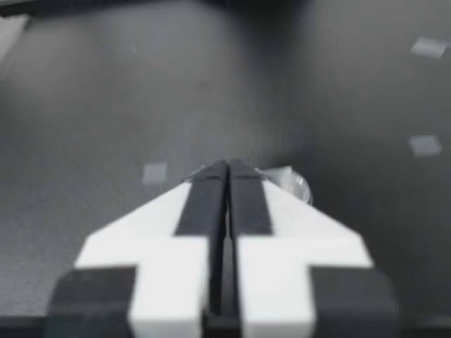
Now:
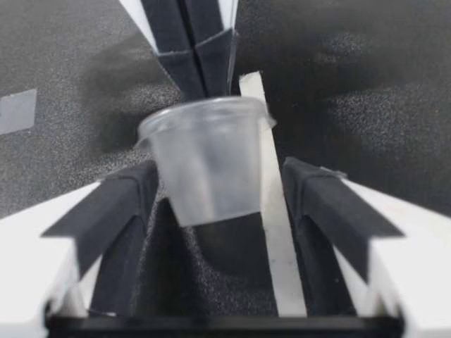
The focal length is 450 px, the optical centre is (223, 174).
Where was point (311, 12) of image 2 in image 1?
[314, 149]
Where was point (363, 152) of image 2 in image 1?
[333, 215]
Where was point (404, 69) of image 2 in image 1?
[357, 180]
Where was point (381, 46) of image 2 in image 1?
[347, 169]
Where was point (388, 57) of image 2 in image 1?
[350, 174]
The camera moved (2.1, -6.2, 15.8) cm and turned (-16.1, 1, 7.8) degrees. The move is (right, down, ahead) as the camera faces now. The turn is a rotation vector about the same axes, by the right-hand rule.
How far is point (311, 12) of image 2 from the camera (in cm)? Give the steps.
In image 1: (314, 149)
Lens distortion: small
Without the rotation = (314, 149) rotated by (16.1, -1, -7.8) degrees = (298, 5)
Parallax in x = 298 - 311 = -13 px
Pixels from centre = 298 - 223 = 75 px
Depth = (focal length × move right - pixels from centre × move ahead) / parallax = (450 × 2.1 - 75 × 15.8) / (-13) = (945 - 1185) / (-13) = -240 / (-13) = 18.5 cm
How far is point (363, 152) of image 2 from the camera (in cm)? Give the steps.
In image 1: (333, 215)
Lens distortion: small
Without the rotation = (333, 215) rotated by (16.1, -1, -7.8) degrees = (323, 73)
Parallax in y = 73 - 152 = -79 px
Pixels from centre = 73 - 174 = -101 px
Depth = (focal length × move down - pixels from centre × move ahead) / parallax = (450 × (-6.2) - (-101) × 15.8) / (-79) = (-2790 - (-1595.8)) / (-79) = -1194.2 / (-79) = 15.1 cm
